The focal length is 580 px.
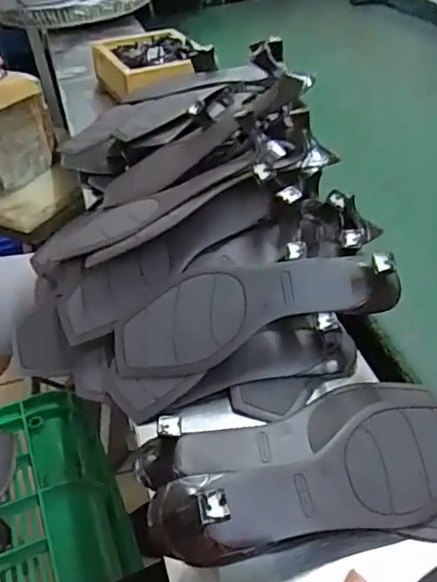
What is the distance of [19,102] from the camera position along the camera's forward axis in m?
0.948

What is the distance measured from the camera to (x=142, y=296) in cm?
48.9

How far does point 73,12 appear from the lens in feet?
3.885

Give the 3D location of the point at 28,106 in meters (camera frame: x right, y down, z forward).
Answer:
(-0.301, -0.290, 0.967)

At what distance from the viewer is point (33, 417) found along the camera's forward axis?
2.439 feet

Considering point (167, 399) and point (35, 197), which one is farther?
point (35, 197)

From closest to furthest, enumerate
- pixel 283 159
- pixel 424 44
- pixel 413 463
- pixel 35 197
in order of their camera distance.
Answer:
pixel 413 463
pixel 283 159
pixel 35 197
pixel 424 44

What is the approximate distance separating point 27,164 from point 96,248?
620 millimetres

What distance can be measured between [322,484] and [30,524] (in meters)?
0.430

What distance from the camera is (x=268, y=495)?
0.347 metres

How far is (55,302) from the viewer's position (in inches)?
20.51

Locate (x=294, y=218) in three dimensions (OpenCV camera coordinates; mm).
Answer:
(66, -61, 512)

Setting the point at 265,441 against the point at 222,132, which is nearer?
the point at 265,441

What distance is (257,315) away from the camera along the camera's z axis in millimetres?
458

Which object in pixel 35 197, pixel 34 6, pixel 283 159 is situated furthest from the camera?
pixel 34 6

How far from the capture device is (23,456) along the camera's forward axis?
0.694 metres

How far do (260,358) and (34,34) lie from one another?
1.280 m

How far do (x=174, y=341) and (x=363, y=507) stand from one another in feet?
0.633

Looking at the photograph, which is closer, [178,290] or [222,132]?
[178,290]

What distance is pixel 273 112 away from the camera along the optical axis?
1.716 ft

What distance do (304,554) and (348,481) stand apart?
56mm

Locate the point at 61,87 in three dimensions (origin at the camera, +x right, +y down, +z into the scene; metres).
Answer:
(-0.290, -0.372, 1.127)

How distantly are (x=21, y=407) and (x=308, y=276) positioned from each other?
468mm
